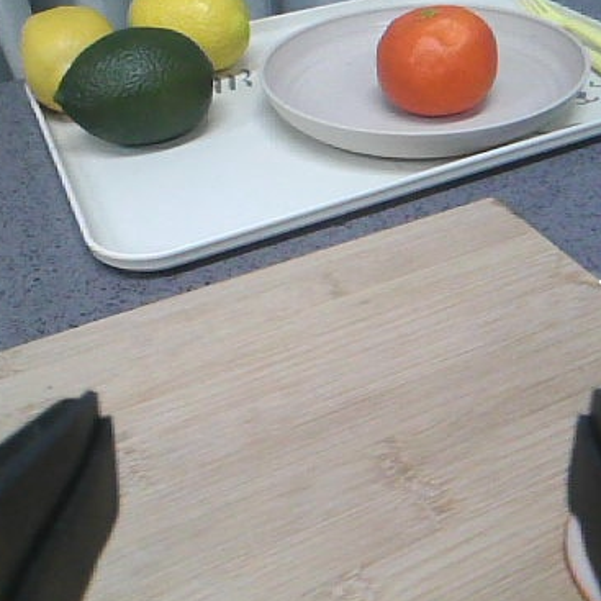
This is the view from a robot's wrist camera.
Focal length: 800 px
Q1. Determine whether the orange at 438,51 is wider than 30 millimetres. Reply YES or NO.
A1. YES.

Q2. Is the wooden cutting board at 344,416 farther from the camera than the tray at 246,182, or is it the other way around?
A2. The tray.

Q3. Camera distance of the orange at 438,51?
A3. 440 millimetres.

